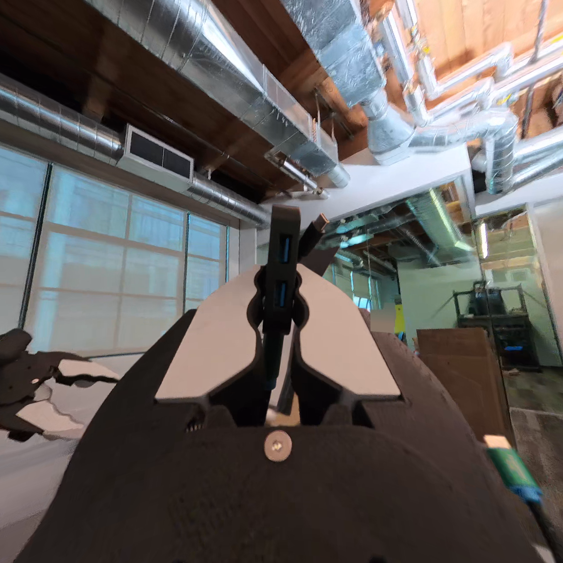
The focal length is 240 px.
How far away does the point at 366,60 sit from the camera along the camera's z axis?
5.451 ft

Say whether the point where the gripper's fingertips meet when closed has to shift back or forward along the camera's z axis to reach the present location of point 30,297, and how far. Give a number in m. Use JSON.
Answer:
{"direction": "forward", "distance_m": 2.122}

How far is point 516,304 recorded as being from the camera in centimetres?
484.7

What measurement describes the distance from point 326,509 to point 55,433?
44.1cm

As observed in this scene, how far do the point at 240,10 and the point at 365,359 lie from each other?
9.244ft

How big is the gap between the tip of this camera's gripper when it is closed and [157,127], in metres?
3.654

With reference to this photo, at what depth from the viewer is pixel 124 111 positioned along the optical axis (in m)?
2.672

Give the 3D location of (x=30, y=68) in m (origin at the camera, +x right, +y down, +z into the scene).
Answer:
(-2.319, -1.972, 2.186)

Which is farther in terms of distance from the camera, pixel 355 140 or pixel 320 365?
pixel 355 140

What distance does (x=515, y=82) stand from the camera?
6.081 ft

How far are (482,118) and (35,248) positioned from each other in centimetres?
428.9

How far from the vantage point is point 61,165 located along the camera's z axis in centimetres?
256.0

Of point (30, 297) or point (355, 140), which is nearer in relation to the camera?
point (30, 297)

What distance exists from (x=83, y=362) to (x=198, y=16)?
6.356 feet

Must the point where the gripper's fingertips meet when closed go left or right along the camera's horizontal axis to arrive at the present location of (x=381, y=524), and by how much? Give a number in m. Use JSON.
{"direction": "right", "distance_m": 0.018}

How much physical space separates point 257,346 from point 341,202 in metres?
3.289

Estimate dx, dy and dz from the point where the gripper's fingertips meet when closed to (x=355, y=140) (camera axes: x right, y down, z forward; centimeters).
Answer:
(97.2, -183.7, 294.0)

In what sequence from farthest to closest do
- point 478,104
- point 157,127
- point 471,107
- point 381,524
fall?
point 157,127
point 471,107
point 478,104
point 381,524

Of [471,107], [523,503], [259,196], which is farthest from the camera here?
[259,196]

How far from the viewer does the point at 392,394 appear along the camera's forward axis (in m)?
0.064

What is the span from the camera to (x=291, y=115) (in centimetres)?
204.1

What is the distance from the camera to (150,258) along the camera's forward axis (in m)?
3.163

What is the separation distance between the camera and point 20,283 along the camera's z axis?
2228mm

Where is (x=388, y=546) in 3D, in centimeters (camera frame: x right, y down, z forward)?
(1.7, 4.3, 3.8)

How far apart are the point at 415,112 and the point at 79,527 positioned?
2.796 m

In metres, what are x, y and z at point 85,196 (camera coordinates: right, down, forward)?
(-2.252, -0.982, 2.714)

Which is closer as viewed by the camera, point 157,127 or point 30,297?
point 30,297
